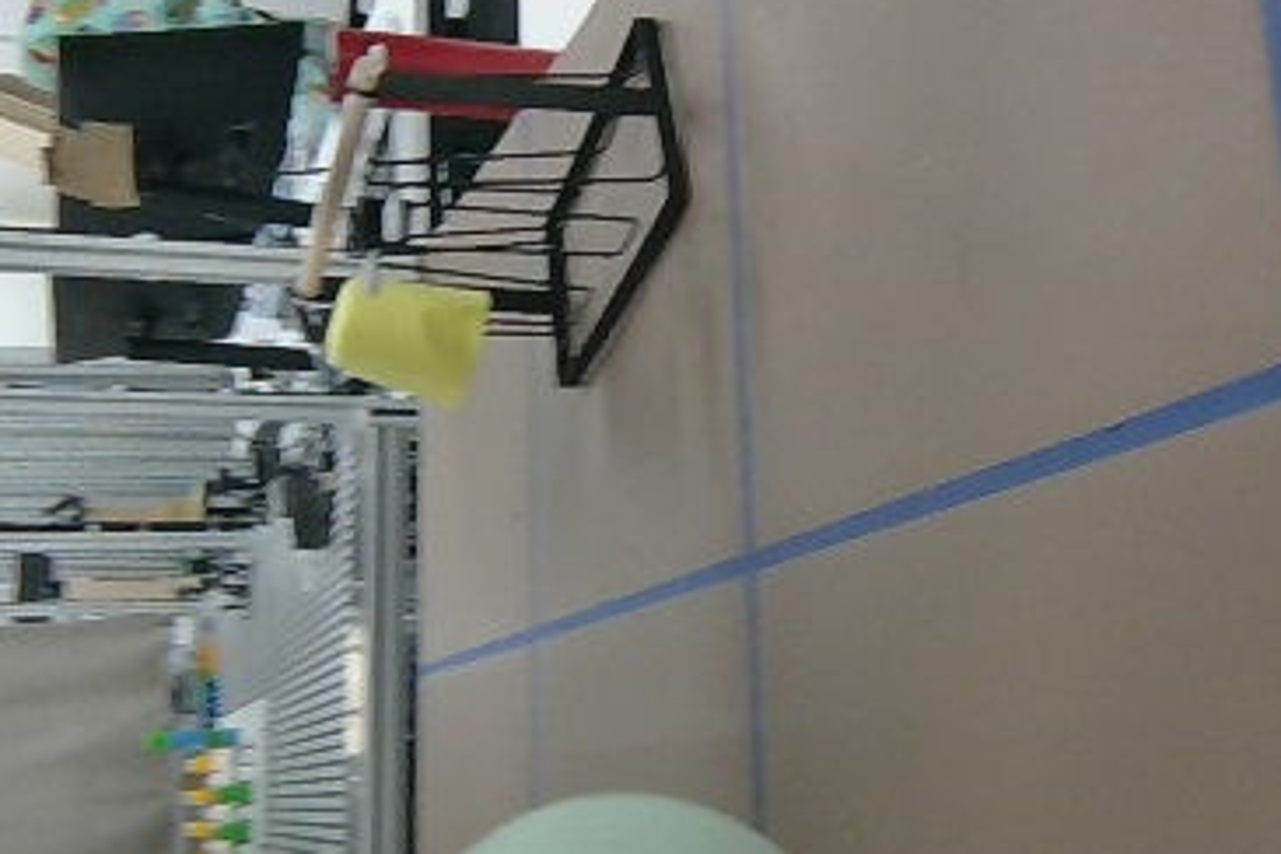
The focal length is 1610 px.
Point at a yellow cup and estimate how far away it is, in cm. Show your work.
Location: (400, 334)
Edges: (333, 320), (477, 352)
Size in pixels = √((477 - 333)² + (352 - 320)²) = 148 px
Actual size ≈ 8.7 cm
Depth = focal length · actual size / size in pixels = 1610 · 8.7 / 148 = 94.6 cm
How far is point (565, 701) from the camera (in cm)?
107.5
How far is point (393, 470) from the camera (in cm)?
218.0
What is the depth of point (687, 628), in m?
0.870
